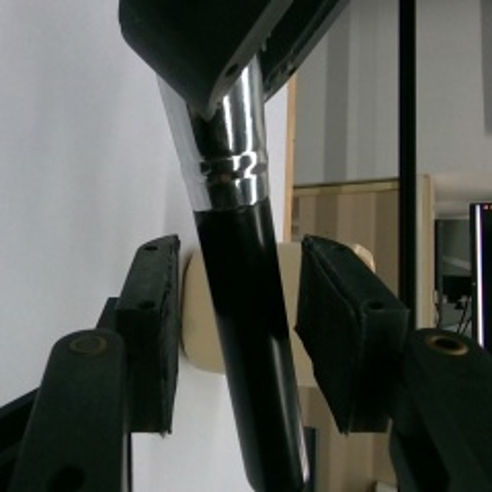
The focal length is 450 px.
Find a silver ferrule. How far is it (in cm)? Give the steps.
Pixel: (218, 142)
Edge pixels: (177, 149), (265, 128)
Span in the image = √((265 - 177)² + (149 - 128)²) = 90 px
True span ≈ 1.5 cm
Distance from the camera = focal length × true span / span in the image = 450 × 1.5 / 90 = 7.5 cm
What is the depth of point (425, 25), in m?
1.384
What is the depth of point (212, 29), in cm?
6.5
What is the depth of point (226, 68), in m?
0.062
